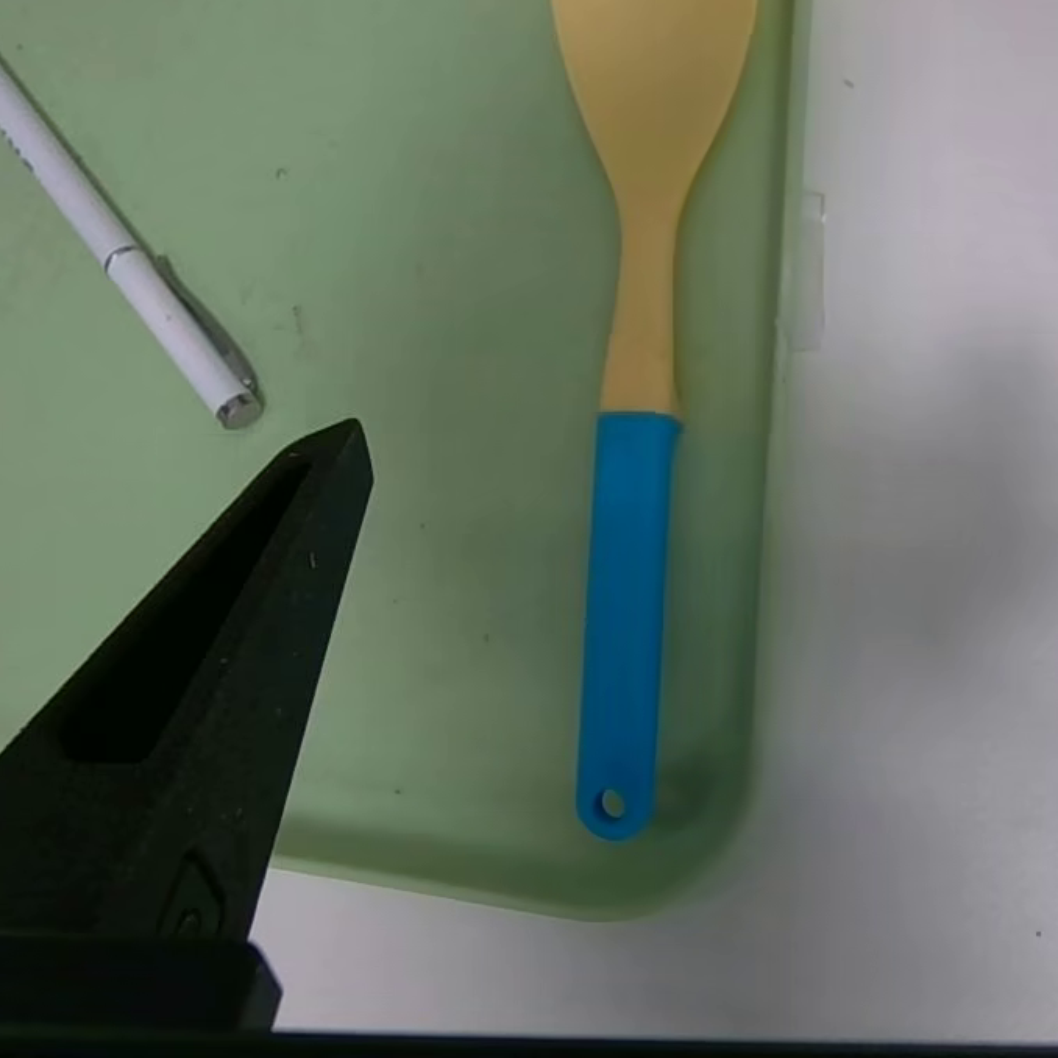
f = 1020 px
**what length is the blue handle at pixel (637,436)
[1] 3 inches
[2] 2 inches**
1

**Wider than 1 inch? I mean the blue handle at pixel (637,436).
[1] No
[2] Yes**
1

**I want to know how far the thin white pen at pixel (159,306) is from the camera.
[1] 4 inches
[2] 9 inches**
2

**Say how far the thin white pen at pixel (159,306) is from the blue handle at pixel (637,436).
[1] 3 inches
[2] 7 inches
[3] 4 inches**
3

